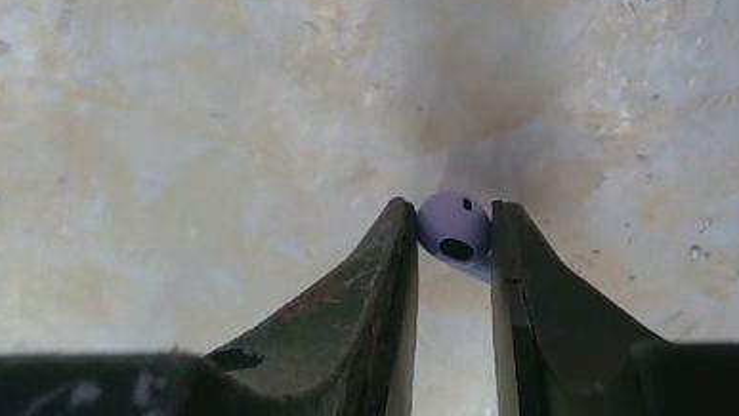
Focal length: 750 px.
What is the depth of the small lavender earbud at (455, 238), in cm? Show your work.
Physical size ≈ 1.3 cm
Edge pixels: (455, 193), (455, 266)
Apparent size = 266 − 193 = 73 px
Distance = focal length × physical size / apparent size = 750 × 1.3 / 73 = 13.4 cm
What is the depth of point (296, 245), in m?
0.167
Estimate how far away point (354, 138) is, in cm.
15.8
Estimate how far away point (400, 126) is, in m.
0.157
